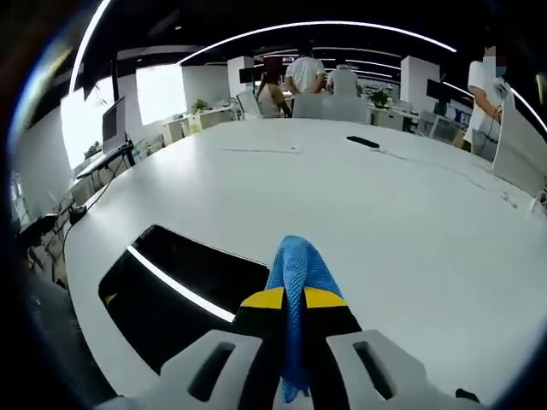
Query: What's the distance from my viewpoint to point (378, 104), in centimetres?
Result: Looks like 234.3 cm.
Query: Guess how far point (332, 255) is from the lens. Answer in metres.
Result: Looks like 0.183 m.
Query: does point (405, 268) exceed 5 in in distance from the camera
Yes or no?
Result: yes
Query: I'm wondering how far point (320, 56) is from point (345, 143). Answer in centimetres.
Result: About 651.8 cm, straight-line.
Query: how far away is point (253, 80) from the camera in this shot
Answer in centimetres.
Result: 316.6 cm, roughly.
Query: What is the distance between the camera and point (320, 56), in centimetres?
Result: Estimated at 449.7 cm.
